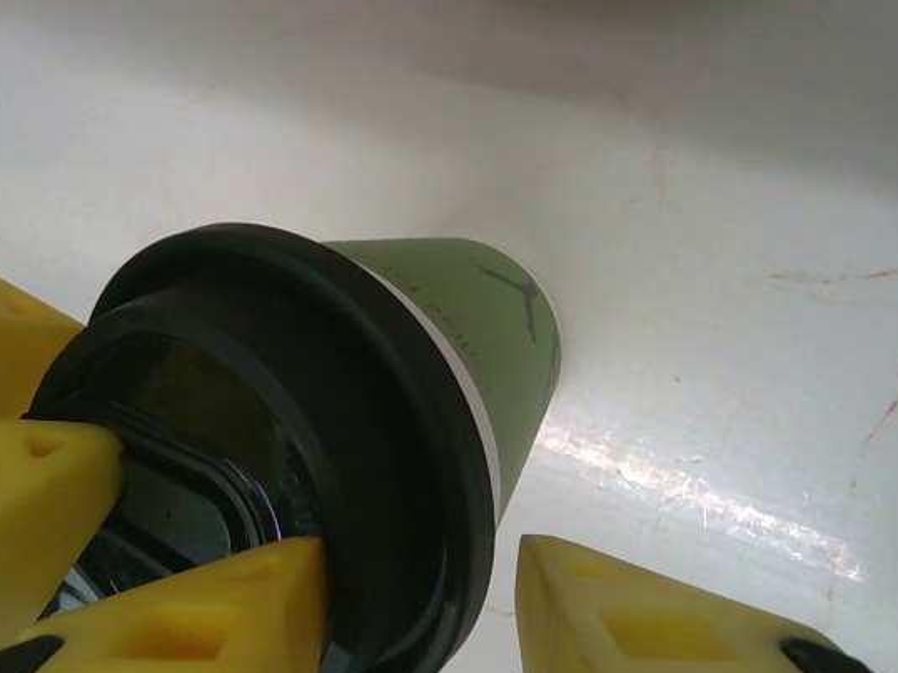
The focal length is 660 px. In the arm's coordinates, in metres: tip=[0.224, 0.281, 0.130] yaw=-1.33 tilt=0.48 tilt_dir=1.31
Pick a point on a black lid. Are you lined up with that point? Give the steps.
Black lid: pixel (279, 401)
Spot straight below the gripper: (421, 568)
Offset right in the picture ≈ -0.018 m
Offset up in the picture ≈ 0.025 m
Picture right, in the arm's axes = (cos(yaw), sin(yaw)) = (cos(-1.33), sin(-1.33)) = (0.238, -0.971)
Picture up, in the arm's axes = (-sin(yaw), cos(yaw)) = (0.971, 0.238)
Move = offset right * picture right + offset up * picture up = -0.018 * (0.238, -0.971) + 0.025 * (0.971, 0.238) = (0.020, 0.023) m
New position = tip + move = (0.224, 0.281) + (0.020, 0.023) = (0.244, 0.304) m
Distance to move = sqrt(0.020^2 + 0.023^2) = 0.030 m
Lined up (within 0.02 m)? 0.030 >= 0.02, so no
